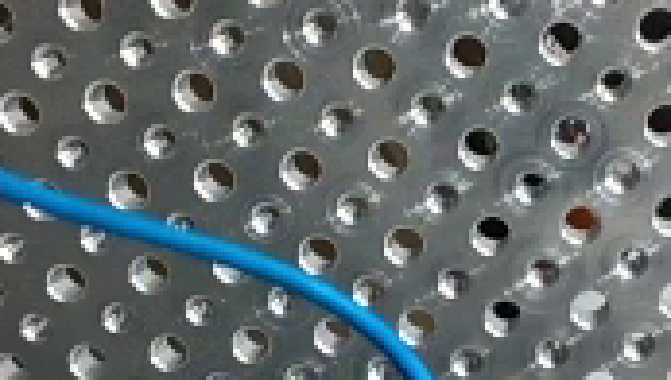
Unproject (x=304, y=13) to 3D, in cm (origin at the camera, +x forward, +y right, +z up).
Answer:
(25.5, -0.6, 3.7)

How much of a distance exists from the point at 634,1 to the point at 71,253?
139 mm

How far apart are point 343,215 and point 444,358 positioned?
4.1 cm

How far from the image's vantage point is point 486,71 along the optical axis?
251 millimetres

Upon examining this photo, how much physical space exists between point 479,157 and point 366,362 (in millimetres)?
56

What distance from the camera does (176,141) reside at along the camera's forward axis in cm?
26.7

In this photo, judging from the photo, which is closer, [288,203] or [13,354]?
[288,203]

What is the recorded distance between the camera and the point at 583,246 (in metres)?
0.257

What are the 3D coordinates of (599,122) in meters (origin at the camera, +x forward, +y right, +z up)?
(0.249, 0.057, 0.015)

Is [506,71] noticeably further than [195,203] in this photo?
No

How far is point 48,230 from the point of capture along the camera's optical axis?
0.278 meters

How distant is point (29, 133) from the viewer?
0.273 metres

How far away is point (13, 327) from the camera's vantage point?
28.7 cm

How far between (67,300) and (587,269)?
122 mm

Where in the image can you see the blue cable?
[25, 188]

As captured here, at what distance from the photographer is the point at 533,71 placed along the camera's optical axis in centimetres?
24.9

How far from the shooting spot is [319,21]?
25.7 cm
